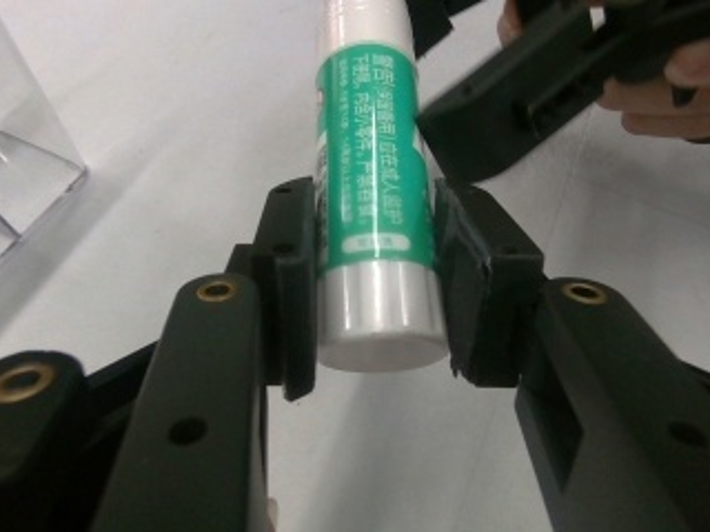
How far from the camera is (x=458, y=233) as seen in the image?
3.30 inches

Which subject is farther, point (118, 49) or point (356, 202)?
point (118, 49)

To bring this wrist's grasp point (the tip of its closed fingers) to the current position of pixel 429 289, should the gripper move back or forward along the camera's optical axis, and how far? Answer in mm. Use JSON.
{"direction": "back", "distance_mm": 26}

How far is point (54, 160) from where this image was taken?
0.620 feet

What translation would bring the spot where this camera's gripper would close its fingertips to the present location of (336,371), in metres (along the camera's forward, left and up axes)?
(0.061, 0.008, -0.042)

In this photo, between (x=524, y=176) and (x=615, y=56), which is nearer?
(x=615, y=56)

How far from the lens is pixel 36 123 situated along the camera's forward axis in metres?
0.17

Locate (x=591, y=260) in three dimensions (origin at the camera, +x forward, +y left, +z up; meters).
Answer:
(0.201, -0.098, 0.002)

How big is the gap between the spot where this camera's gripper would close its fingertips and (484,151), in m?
0.03

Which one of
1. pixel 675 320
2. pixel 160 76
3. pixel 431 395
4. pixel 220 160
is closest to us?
pixel 431 395

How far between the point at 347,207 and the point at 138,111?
18.9 cm

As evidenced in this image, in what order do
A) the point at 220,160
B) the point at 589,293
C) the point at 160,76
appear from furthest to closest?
the point at 160,76 → the point at 220,160 → the point at 589,293

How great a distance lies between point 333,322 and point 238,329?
0.02 m

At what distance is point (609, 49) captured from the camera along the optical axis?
103mm

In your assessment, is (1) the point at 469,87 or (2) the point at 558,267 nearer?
(1) the point at 469,87

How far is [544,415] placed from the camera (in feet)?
0.24

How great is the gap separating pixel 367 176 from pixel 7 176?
0.508ft

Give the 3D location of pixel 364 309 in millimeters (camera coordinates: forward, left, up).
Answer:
(77, -2, -7)

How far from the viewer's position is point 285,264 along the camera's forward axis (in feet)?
0.24

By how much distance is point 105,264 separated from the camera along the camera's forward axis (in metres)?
0.18

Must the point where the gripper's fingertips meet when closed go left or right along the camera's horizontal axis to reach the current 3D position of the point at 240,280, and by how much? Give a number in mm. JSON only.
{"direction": "left", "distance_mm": 20}

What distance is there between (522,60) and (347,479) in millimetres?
127

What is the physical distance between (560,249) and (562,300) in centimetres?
14.3

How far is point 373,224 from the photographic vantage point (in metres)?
0.08

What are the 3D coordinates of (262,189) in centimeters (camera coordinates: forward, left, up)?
(20.9, 4.0, 3.3)

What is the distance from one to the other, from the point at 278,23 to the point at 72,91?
11.7 centimetres

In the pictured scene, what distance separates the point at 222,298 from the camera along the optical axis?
73mm
